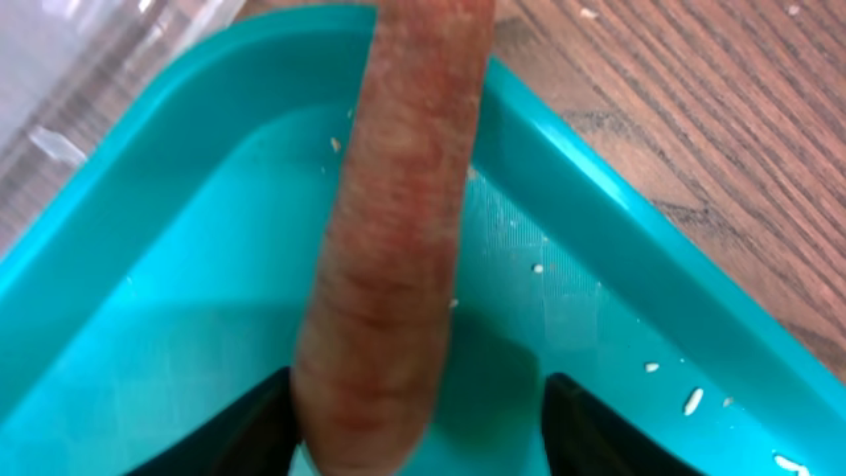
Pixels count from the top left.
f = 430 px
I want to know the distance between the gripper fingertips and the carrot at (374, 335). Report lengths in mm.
Looks like 23 millimetres.
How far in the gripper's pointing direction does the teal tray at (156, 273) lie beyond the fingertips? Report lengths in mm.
Around 14 millimetres to go.
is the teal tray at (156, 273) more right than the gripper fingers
nope
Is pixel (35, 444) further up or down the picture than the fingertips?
In the picture, pixel (35, 444) appears further down.
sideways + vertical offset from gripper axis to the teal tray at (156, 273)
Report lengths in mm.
The gripper should go 60 millimetres to the left and 22 millimetres up.
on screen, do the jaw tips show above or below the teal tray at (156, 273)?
The jaw tips appear below the teal tray at (156, 273) in the image.
